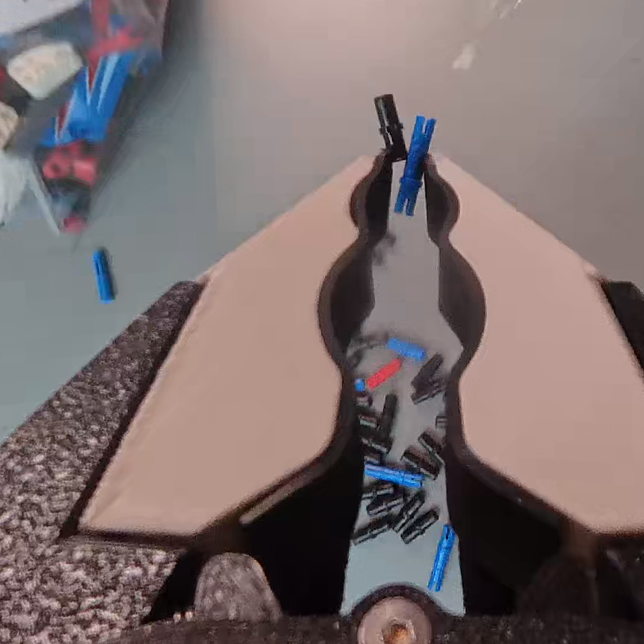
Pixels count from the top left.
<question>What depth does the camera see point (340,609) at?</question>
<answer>0.275 m</answer>
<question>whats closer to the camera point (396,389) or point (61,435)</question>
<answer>point (61,435)</answer>
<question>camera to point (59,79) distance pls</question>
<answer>0.257 m</answer>
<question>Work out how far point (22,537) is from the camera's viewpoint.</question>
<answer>0.071 m</answer>
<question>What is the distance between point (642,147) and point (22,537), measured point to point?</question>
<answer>0.242 m</answer>
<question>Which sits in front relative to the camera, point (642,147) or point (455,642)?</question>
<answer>point (455,642)</answer>
